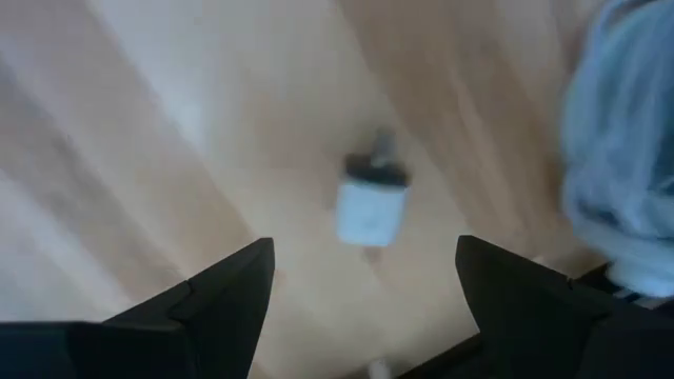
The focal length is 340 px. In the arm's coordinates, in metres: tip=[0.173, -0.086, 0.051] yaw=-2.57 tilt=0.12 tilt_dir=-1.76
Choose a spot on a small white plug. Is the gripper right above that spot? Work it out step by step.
Small white plug: at (370, 205)
Where the gripper would land: (354, 211)
Error right in the image ≈ 0.007 m
Error up in the image ≈ 0.003 m
Image right, in the arm's axes = (cos(yaw), sin(yaw)) = (cos(-2.57), sin(-2.57)) = (-0.841, -0.541)
Image up, in the arm's axes = (-sin(yaw), cos(yaw)) = (0.541, -0.841)
Move = error right × image right + error up × image up = 0.007 × (-0.841, -0.541) + 0.003 × (0.541, -0.841) = (-0.004, -0.006) m
New position = tip + move = (0.173, -0.086) + (-0.004, -0.006) = (0.169, -0.092) m
Distance to move = √((-0.004)² + (-0.006)²) = 0.007 m
Lined up (within 0.02 m)? 0.007 < 0.02, so yes
